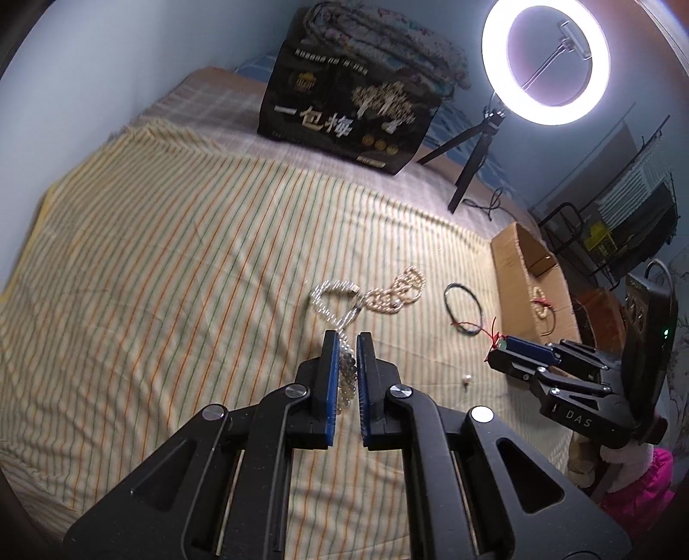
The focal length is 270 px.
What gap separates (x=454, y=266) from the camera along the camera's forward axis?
34.9 centimetres

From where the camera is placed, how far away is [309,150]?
0.357 m

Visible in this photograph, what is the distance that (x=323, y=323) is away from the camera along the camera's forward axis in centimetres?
22.7

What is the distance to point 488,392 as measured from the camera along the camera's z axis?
10.18 inches

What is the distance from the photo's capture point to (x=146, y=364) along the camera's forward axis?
14.6cm

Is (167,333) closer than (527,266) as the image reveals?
Yes

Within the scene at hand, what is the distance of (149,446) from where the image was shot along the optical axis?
0.380 ft

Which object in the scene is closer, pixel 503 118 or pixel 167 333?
pixel 167 333

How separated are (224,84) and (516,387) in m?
0.696

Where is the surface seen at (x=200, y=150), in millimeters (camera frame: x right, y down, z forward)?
(-176, -148, 265)

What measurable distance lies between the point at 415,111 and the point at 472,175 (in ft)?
0.538

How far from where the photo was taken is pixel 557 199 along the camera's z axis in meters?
1.752

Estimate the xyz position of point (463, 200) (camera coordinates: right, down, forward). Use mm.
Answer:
(237, -141, 481)

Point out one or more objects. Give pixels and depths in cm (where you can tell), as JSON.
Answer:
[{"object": "ring light", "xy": [547, 119]}, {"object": "black bag", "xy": [349, 116], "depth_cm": 32.7}, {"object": "bed", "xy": [172, 259], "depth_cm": 19.3}]

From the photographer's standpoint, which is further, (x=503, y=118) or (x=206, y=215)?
(x=503, y=118)

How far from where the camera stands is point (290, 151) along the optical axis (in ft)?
1.106

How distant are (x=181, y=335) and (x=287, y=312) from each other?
9.1 cm

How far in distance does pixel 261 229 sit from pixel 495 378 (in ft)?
1.058
